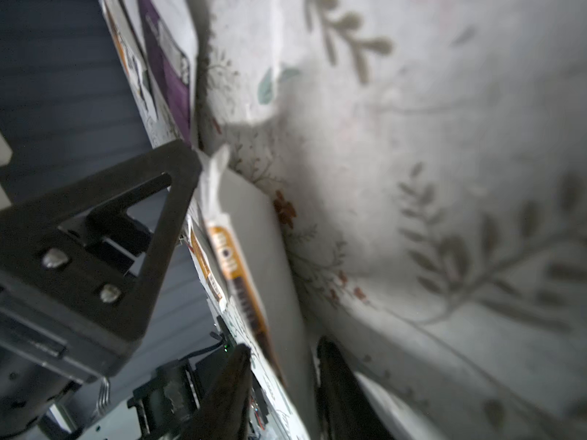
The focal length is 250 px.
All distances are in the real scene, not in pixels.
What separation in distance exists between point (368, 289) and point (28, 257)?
11.7cm

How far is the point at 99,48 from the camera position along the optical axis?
508mm

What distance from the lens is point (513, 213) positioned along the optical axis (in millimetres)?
34

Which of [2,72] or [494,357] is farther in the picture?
[2,72]

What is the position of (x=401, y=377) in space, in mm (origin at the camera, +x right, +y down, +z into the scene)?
(28, 39, 67)

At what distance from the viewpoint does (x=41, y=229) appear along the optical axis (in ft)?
0.306

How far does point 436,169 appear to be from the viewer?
41 millimetres

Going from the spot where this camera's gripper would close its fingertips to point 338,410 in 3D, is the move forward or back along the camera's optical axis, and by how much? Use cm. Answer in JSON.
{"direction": "back", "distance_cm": 3.0}

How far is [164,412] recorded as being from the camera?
0.341 metres

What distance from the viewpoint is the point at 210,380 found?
0.391m

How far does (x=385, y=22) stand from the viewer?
40 millimetres

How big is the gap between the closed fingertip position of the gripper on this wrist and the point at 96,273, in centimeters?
8.3

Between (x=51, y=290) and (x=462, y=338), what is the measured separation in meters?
0.124

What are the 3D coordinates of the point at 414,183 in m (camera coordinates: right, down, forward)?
(0.022, -0.006, 0.045)

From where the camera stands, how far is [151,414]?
33.7cm

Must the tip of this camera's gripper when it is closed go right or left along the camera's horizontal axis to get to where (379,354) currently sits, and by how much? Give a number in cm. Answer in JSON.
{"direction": "right", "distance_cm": 2.6}

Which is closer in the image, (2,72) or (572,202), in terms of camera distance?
(572,202)

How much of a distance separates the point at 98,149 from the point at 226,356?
1.610 ft

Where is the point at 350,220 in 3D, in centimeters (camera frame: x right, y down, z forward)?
(1.4, 0.0, 6.3)

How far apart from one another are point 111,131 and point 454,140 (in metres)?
0.679

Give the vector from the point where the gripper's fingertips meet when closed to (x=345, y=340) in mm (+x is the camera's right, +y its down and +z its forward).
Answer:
(19, -11, -10)

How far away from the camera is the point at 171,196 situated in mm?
113

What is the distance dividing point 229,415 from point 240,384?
0.040ft

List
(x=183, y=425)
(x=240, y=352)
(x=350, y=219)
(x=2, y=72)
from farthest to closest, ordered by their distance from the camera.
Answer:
(x=2, y=72), (x=183, y=425), (x=240, y=352), (x=350, y=219)

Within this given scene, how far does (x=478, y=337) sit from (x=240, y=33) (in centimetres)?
9.4

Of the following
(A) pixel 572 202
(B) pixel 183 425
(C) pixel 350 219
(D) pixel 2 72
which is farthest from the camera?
(D) pixel 2 72

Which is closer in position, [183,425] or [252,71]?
[252,71]
